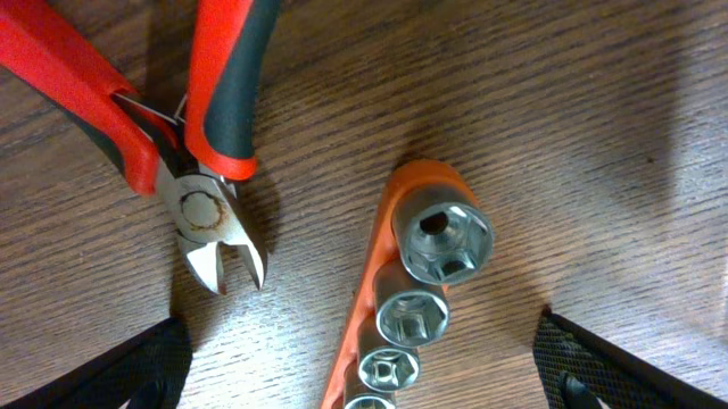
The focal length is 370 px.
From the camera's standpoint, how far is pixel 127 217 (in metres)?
0.084

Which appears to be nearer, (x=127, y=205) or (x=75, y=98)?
(x=75, y=98)

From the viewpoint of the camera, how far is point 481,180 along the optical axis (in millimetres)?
80

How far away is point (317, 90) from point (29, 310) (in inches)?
3.76

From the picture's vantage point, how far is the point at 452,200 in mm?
61

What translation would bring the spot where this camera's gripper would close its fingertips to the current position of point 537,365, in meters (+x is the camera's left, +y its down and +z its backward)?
(-0.046, 0.008, -0.001)

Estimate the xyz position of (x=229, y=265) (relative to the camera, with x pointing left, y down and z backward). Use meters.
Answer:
(0.033, 0.014, -0.089)

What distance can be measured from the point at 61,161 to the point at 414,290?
7.9 cm

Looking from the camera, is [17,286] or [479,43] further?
[17,286]

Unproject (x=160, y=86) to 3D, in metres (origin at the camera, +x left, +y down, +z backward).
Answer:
(0.040, -0.023, -0.072)

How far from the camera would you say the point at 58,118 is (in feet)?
0.247

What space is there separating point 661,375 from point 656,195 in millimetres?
39

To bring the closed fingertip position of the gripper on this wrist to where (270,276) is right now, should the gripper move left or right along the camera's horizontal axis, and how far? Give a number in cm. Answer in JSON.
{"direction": "left", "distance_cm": 2.2}

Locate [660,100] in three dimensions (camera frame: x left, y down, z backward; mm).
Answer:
(-59, -21, -73)

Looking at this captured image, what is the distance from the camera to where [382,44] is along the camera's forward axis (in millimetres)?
69

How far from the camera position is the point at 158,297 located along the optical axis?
93mm

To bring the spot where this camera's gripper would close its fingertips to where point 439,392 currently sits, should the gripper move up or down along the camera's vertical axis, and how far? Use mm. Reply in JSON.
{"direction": "down", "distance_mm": 20}

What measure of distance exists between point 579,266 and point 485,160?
0.121ft

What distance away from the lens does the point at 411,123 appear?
75 millimetres

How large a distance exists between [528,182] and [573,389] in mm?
48

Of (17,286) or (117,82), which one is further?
(17,286)

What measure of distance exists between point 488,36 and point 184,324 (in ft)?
0.318

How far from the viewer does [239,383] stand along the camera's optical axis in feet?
0.344

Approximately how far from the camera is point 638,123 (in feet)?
0.244

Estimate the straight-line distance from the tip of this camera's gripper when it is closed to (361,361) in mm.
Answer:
21
